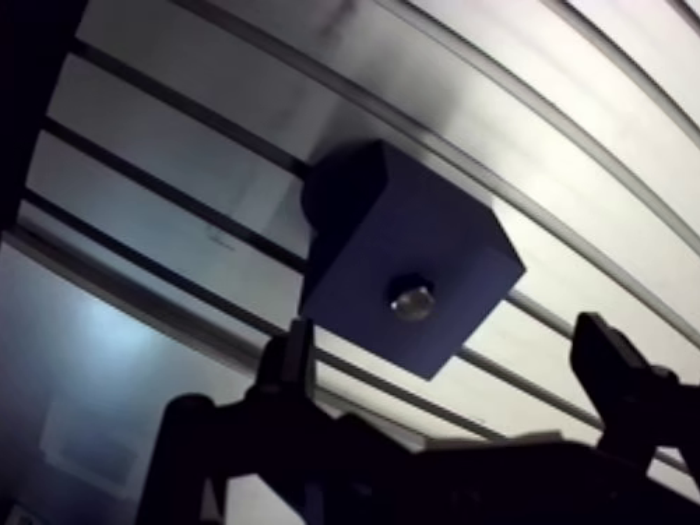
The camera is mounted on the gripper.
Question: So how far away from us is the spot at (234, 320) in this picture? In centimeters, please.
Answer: 32.9 cm

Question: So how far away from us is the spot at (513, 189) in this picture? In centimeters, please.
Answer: 29.3 cm

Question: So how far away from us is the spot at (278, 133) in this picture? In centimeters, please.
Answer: 27.2 cm

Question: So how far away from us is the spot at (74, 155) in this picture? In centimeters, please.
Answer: 27.7 cm

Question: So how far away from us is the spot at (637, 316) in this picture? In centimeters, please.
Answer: 32.3 cm

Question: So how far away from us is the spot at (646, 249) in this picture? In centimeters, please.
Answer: 30.0 cm

